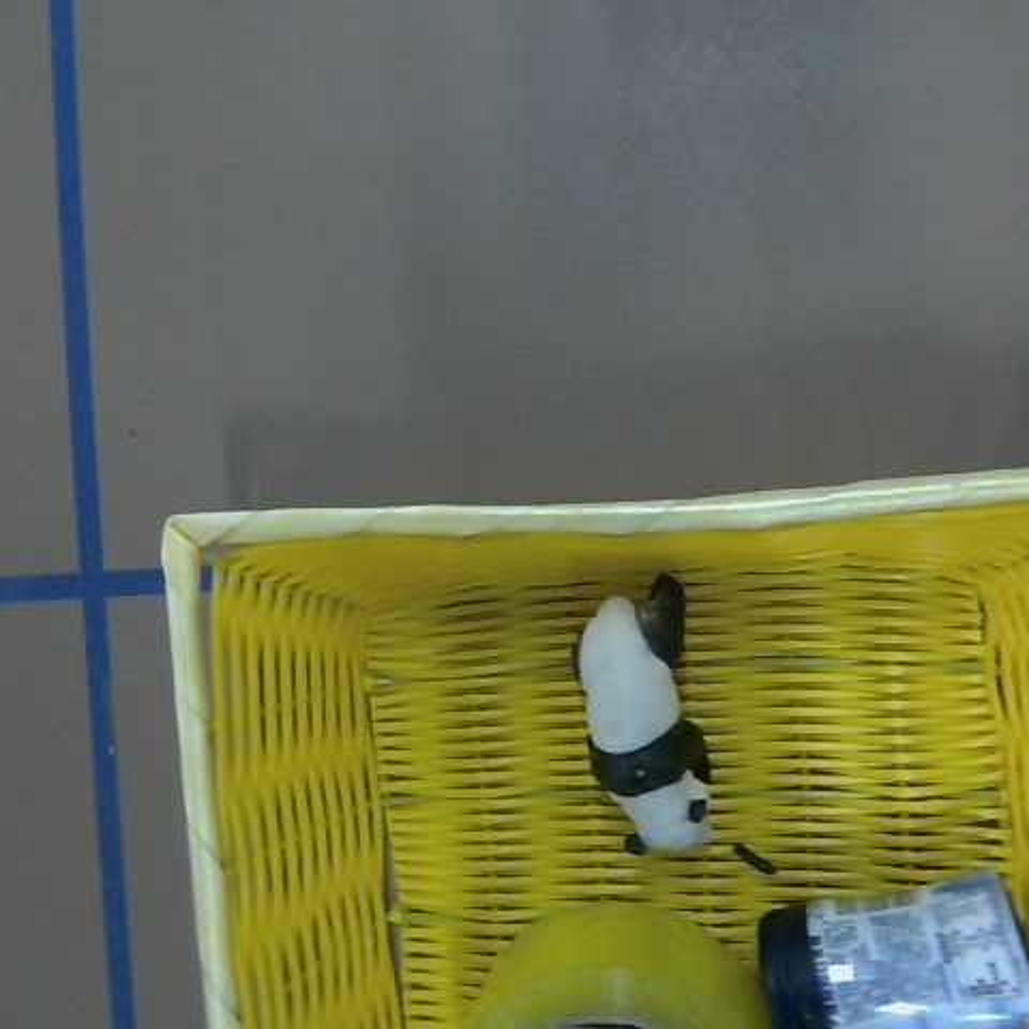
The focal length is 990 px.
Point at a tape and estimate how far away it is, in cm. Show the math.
Location: (612, 963)
Endpoints: (496, 965), (742, 965)
Span in the image = 742 - 496 = 246 px
Real span: about 8.3 cm
Distance from the camera = focal length * real span / span in the image = 990 * 8.3 / 246 = 33.4 cm
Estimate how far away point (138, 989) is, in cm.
38.1
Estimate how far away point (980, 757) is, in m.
0.329
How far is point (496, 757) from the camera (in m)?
0.354
